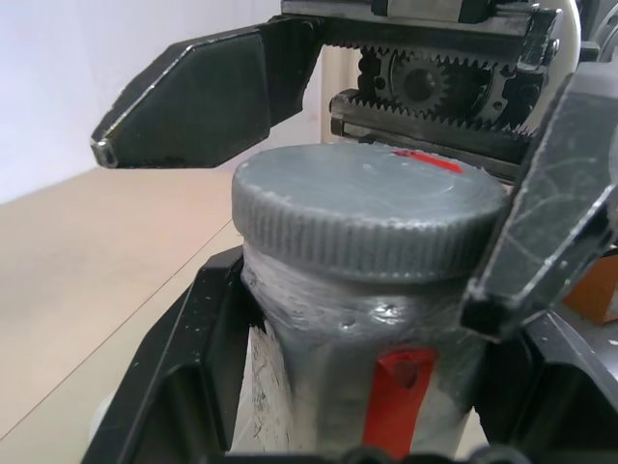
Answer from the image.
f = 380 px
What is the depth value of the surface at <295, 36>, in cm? 11 centimeters
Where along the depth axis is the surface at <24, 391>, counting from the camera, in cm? 26 centimeters
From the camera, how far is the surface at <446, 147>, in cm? 11 centimeters
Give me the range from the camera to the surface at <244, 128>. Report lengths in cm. 10 centimeters
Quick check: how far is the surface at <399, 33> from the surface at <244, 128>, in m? 0.05 meters
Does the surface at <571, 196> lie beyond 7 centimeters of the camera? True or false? false
